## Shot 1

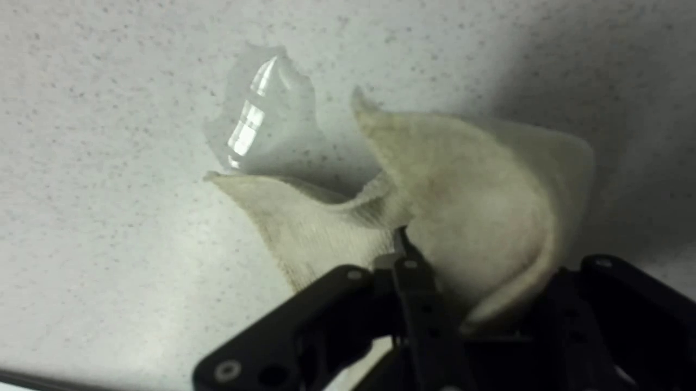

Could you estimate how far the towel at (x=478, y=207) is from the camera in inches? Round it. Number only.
5

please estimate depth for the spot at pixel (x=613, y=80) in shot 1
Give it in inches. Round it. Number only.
5

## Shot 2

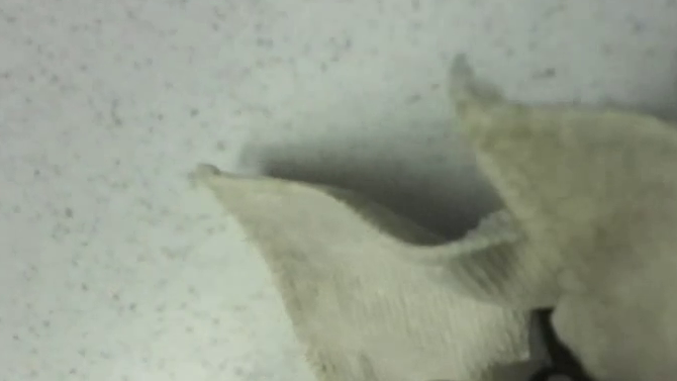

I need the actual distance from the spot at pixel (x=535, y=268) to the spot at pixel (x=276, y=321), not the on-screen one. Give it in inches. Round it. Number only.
3

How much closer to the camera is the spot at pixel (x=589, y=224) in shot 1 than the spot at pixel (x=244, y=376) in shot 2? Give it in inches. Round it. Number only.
2

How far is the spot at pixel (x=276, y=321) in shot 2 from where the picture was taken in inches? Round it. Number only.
8

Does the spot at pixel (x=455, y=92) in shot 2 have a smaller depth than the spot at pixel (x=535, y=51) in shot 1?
Nope

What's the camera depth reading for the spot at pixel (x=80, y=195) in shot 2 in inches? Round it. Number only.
8

